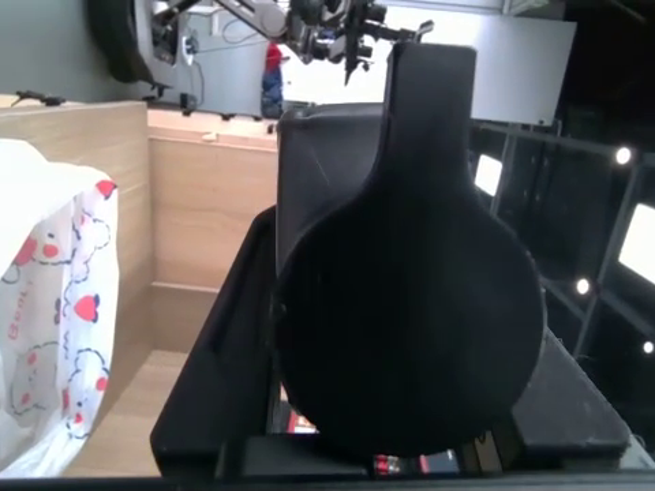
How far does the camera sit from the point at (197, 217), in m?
0.817 m
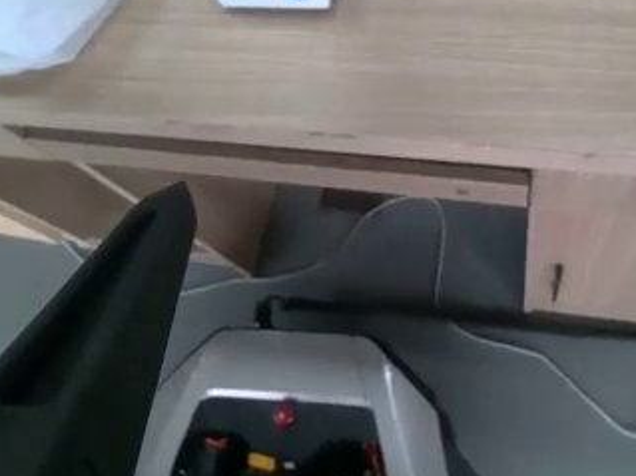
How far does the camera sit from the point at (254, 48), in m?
0.524 m
